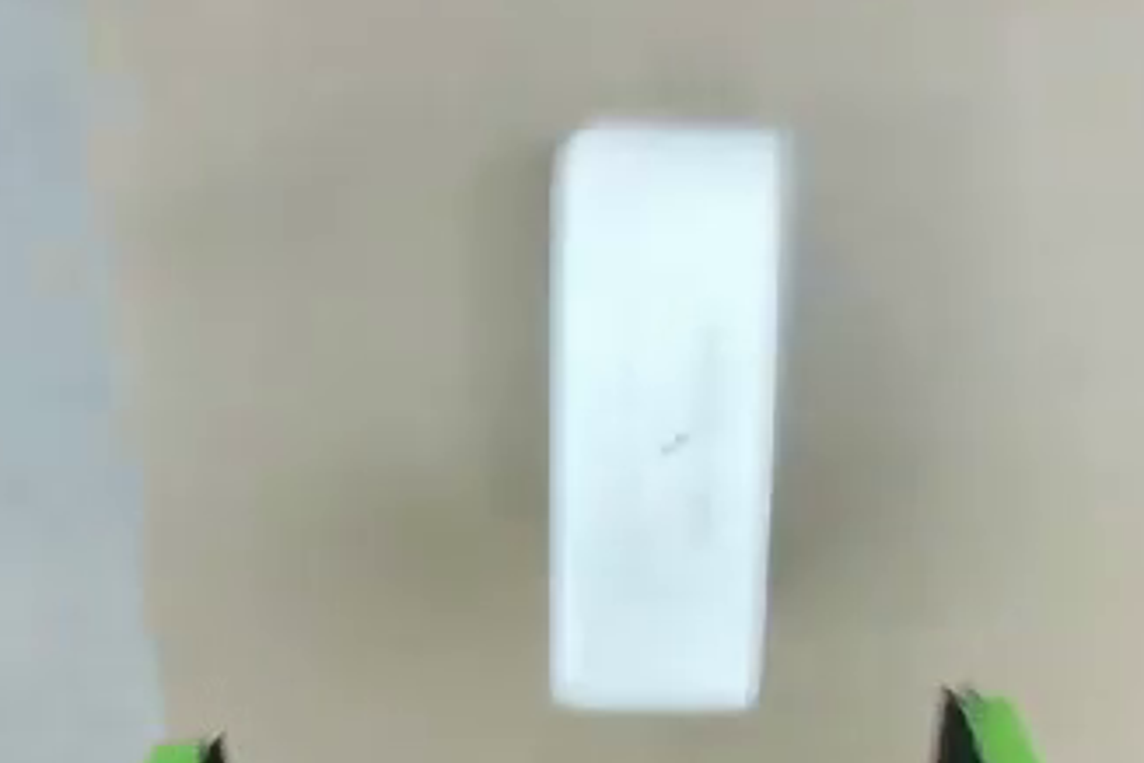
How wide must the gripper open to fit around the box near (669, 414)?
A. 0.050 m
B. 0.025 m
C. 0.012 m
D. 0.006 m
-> A
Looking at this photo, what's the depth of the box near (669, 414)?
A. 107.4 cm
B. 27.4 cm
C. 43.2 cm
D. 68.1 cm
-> B
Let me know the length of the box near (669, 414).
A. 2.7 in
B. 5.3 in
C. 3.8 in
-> B
